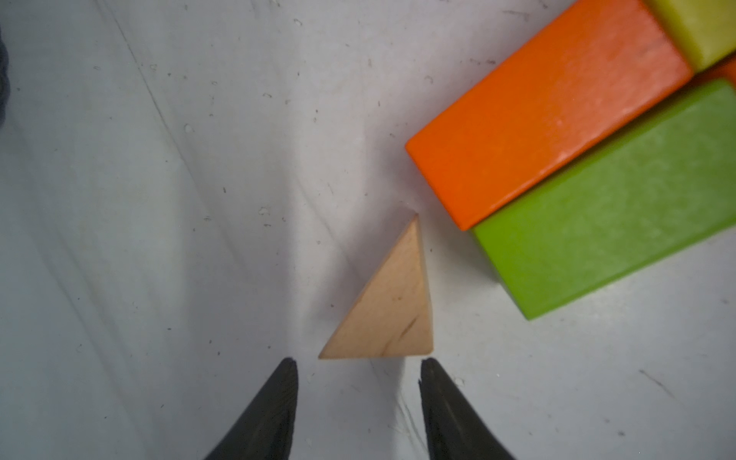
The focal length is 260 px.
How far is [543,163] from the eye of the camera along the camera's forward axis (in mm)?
67

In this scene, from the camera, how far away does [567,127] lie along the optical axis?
0.064m

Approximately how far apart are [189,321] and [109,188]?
82 millimetres

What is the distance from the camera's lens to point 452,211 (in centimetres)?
7.4

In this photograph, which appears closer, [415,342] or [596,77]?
[596,77]

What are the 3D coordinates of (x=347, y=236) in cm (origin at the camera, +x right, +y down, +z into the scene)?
(-0.6, 0.4, 11.4)

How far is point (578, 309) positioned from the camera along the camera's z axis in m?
0.095

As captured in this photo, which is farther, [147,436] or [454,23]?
[147,436]

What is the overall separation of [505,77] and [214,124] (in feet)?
0.396

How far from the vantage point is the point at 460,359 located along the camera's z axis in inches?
4.28

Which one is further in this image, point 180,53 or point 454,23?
point 180,53

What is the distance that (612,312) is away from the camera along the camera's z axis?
3.66 inches

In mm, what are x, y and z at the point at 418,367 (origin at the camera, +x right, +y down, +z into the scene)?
(25, 58, 114)

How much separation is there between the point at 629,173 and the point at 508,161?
2.7 centimetres

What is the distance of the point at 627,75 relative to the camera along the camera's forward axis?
6.0 centimetres

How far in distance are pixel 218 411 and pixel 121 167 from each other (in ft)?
0.450

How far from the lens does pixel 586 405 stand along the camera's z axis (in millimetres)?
99
